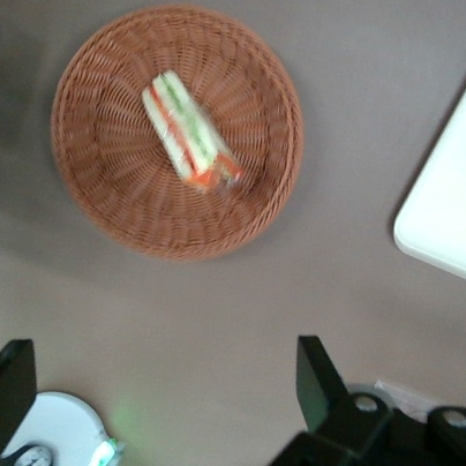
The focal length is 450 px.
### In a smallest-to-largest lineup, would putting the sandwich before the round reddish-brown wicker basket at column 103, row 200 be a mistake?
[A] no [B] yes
A

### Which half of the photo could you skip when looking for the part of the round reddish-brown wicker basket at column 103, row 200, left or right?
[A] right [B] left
A

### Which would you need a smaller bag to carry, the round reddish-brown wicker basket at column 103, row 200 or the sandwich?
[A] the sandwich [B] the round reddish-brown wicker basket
A

